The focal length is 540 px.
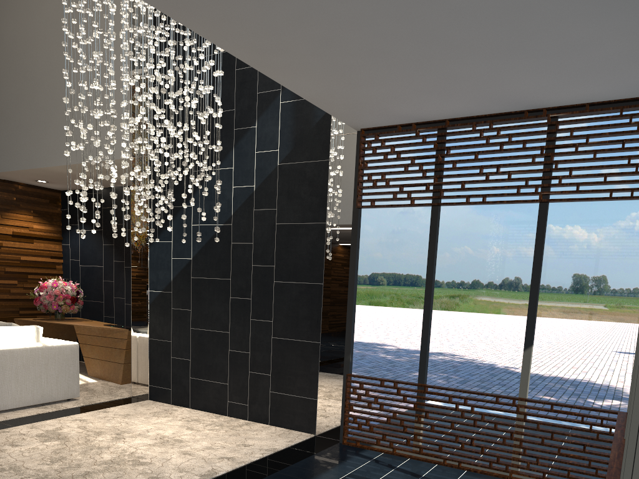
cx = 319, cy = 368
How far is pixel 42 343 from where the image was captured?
229 inches

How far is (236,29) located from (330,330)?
8.80 ft

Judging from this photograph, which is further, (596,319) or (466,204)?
(466,204)

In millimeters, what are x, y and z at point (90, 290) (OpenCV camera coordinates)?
(-3728, -1275, 8748)

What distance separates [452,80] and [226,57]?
2.89 m

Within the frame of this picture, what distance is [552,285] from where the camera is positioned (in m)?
4.06

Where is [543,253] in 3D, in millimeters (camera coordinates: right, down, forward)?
(1696, -871, 4067)

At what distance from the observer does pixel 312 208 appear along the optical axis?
5.04m

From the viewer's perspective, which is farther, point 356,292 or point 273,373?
point 273,373

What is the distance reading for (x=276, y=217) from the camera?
5256 mm

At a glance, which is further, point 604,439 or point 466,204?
point 466,204

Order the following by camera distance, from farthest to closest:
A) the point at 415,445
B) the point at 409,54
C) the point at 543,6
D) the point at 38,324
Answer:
the point at 38,324 → the point at 415,445 → the point at 409,54 → the point at 543,6

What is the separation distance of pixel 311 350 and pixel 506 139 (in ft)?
8.03

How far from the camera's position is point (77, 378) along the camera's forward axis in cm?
619

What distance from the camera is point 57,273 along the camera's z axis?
897cm

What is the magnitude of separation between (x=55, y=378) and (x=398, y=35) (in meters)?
4.92

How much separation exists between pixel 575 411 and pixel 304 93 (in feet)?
10.1

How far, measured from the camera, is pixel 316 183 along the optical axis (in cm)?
499

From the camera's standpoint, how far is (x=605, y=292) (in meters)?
3.89

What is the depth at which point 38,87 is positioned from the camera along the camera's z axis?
686cm

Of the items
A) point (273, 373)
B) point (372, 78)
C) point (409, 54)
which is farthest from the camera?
point (273, 373)

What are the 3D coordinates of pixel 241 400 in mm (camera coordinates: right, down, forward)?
(-826, 341, 5720)

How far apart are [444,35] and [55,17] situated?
19.5 feet
